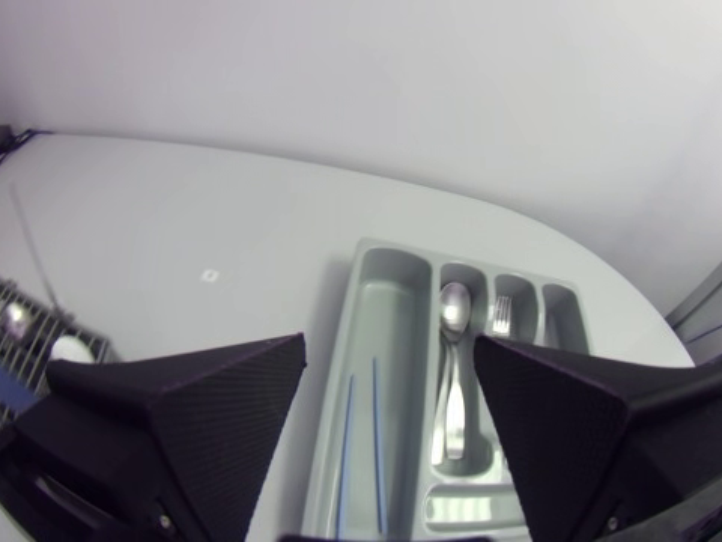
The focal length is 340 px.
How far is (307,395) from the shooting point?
0.31 m

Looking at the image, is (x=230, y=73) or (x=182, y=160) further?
(x=182, y=160)

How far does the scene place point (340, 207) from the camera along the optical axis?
1.614ft

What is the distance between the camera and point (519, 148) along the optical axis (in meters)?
0.49

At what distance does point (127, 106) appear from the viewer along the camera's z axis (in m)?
0.51

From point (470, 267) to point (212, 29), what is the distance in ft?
1.71

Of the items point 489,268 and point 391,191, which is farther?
point 391,191

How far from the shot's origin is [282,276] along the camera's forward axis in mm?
400

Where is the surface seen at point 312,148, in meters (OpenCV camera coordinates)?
(-0.086, -0.208, 0.555)

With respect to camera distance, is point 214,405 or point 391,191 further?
point 391,191

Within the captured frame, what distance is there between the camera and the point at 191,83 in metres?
0.48

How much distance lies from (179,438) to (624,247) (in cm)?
83.0

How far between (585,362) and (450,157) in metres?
0.52

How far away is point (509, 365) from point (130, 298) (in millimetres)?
410

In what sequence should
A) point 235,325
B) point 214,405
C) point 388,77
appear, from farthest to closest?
1. point 388,77
2. point 235,325
3. point 214,405

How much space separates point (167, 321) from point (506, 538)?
401 mm

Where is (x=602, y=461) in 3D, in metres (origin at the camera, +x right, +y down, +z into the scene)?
(0.042, 0.036, 0.043)

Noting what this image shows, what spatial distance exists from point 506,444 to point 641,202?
27.19 inches

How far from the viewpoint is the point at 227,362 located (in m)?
0.07

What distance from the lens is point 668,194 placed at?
472 millimetres

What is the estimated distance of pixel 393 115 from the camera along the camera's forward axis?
0.49m

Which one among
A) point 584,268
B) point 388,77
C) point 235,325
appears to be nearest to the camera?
point 235,325

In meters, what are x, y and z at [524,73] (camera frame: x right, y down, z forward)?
(0.232, -0.288, 0.395)
